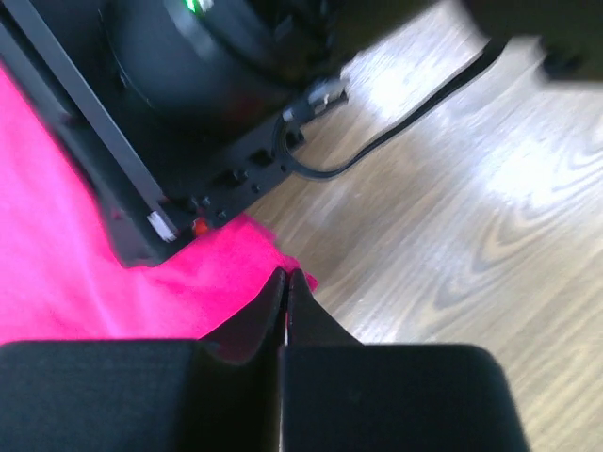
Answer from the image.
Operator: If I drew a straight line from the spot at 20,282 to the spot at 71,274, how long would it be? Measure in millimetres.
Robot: 31 millimetres or so.
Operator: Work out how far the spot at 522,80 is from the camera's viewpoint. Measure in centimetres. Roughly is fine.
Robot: 20 centimetres from the camera.
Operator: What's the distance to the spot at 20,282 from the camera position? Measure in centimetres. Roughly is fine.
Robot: 21 centimetres.
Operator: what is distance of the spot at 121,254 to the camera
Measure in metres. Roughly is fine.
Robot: About 0.18 metres.
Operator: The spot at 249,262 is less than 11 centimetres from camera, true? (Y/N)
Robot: N
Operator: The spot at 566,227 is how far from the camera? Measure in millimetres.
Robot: Maybe 203 millimetres.
